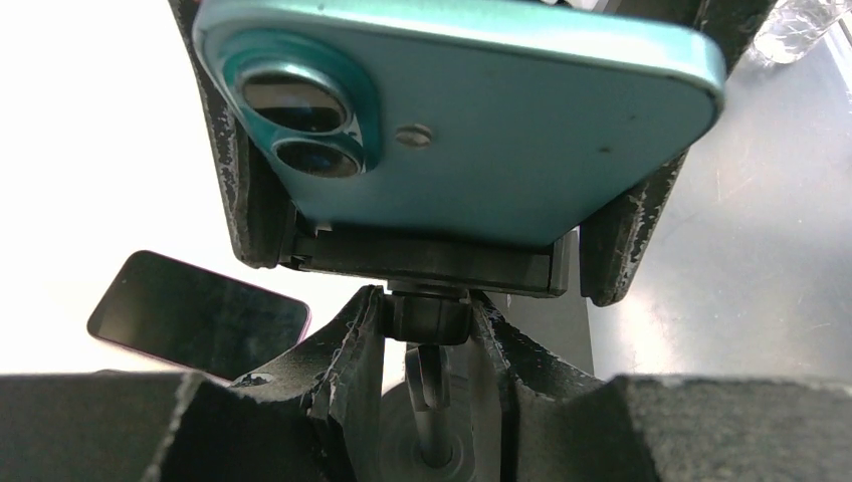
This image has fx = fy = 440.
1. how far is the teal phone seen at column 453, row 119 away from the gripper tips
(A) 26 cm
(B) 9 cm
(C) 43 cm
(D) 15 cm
B
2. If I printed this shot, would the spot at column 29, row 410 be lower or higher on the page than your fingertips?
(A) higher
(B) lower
B
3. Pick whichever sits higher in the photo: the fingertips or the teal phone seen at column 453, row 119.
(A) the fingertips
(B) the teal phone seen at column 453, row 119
B
